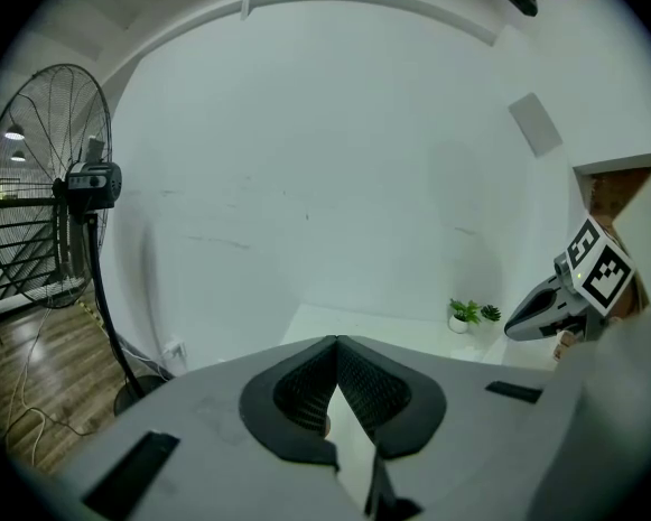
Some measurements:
Taking depth into account, what's the distance between the point at (313,289) and the point at (464,187)?
=> 545mm
Taking depth into account, what's the distance between the point at (472,204) and the point at (378,135)?
=> 348mm
Taking depth into account, what's the distance between the point at (185,306) and the point at (426,362)?
=> 759mm
Estimate how far from the lens the point at (378,135) is.
=> 386mm
What distance is the point at (185,306) from the camera at?
=> 536mm
